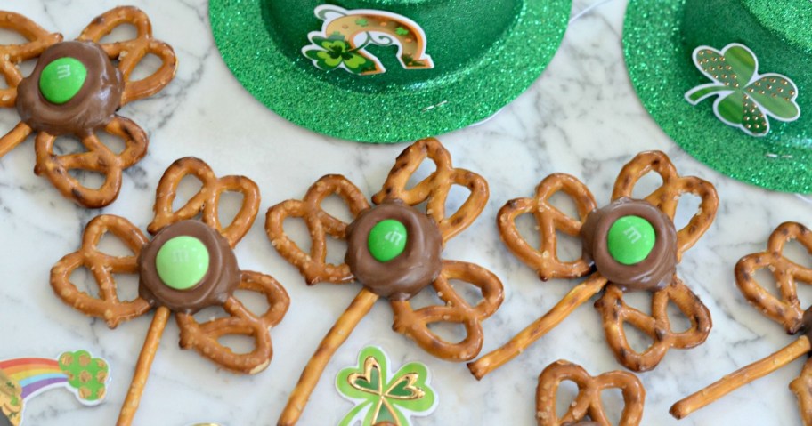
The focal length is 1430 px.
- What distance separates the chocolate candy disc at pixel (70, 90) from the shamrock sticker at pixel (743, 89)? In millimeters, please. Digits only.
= 184
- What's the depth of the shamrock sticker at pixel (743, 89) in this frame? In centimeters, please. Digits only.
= 40
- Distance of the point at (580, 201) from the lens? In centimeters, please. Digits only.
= 39
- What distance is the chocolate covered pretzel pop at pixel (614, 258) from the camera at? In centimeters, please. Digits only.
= 38
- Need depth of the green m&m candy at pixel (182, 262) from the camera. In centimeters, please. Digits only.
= 36
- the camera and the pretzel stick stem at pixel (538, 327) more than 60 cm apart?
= no
